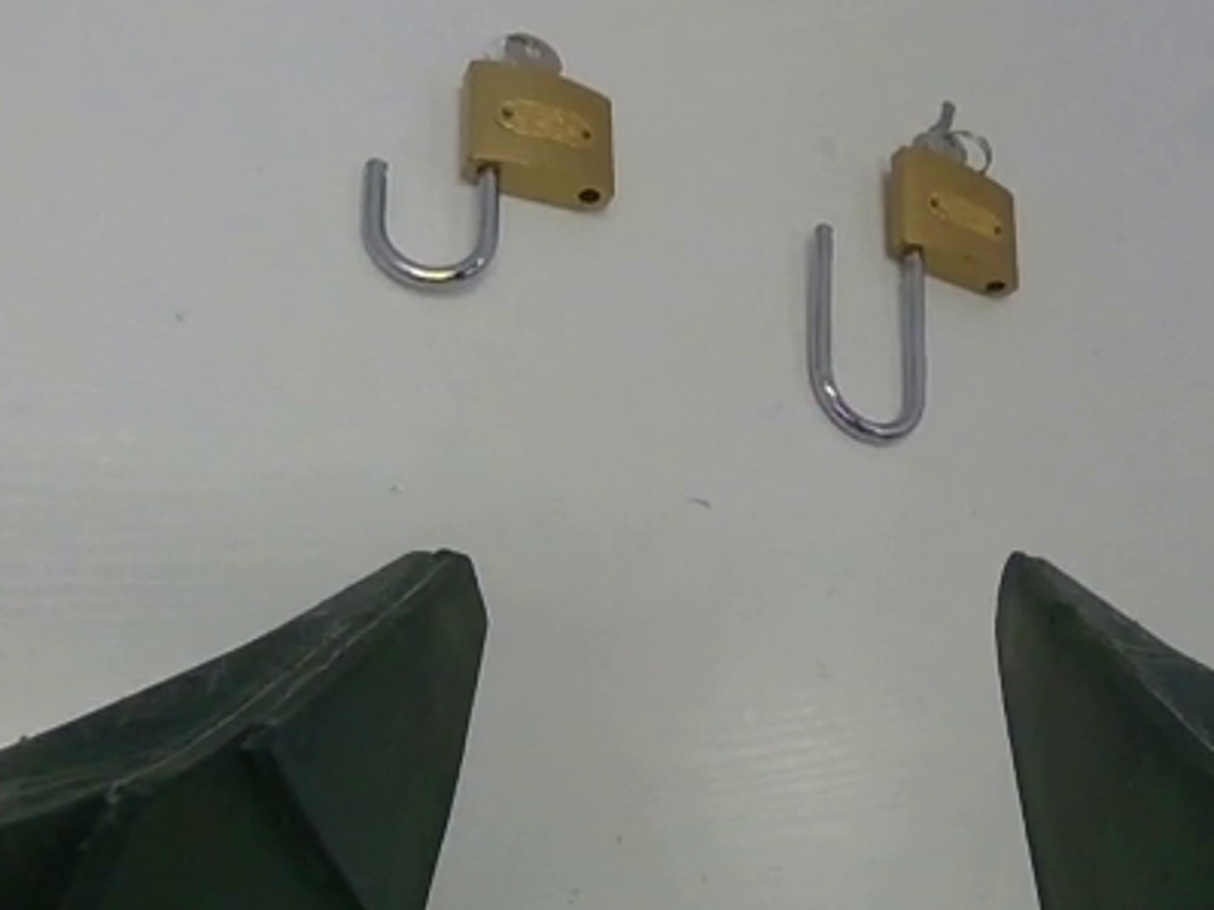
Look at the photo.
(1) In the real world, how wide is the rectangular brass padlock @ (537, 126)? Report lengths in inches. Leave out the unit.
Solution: 1.9
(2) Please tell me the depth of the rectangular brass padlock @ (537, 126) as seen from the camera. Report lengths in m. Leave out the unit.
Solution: 0.374
